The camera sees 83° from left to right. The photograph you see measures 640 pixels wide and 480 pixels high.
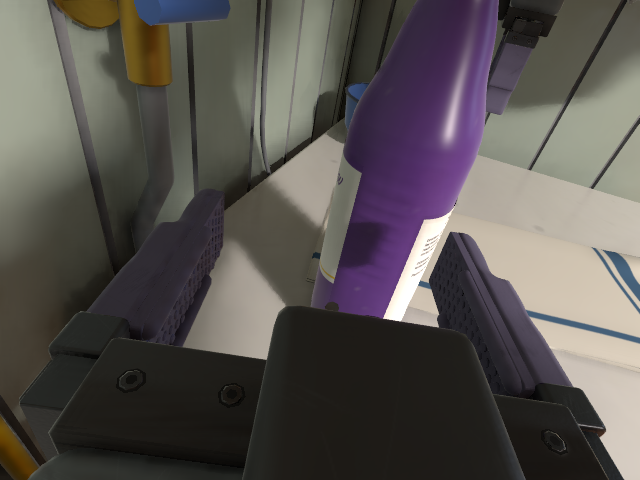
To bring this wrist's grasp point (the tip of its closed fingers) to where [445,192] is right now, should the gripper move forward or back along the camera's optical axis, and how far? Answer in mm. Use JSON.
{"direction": "forward", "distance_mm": 21}

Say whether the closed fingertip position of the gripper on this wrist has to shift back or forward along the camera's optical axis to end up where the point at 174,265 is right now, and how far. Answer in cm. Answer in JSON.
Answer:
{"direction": "back", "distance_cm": 5.3}

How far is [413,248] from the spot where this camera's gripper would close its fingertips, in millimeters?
61

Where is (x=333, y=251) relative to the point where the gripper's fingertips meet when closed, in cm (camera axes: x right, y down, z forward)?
(0.2, 0.8, 6.3)

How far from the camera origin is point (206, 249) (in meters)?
0.134

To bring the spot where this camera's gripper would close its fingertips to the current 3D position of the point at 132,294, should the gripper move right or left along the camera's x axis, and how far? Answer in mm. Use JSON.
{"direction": "left", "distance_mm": 54}

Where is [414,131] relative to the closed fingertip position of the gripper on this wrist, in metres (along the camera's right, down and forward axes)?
(0.037, -0.048, 0.005)

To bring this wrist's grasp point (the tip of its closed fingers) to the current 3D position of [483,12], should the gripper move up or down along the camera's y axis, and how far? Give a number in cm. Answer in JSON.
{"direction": "up", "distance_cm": 9.5}

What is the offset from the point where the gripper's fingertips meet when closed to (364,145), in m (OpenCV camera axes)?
(0.016, -0.045, 0.018)

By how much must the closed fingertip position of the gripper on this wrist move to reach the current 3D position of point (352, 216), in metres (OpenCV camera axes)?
(0.012, -0.012, 0.041)

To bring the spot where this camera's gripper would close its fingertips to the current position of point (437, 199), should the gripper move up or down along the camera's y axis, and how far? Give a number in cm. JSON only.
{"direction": "up", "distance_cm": 1.9}

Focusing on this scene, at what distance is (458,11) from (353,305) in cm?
16.4

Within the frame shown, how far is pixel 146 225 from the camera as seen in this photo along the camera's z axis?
11.65 inches

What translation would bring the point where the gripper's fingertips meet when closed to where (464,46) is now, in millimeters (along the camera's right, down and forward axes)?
(56, -82, -4)

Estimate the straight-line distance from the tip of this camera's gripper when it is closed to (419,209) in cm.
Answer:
5.2

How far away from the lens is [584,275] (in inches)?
15.88

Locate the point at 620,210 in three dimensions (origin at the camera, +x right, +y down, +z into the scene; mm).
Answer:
(474, -46, 570)

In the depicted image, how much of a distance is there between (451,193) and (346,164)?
0.056 m

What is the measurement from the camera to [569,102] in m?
0.619

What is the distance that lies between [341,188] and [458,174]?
0.199 ft
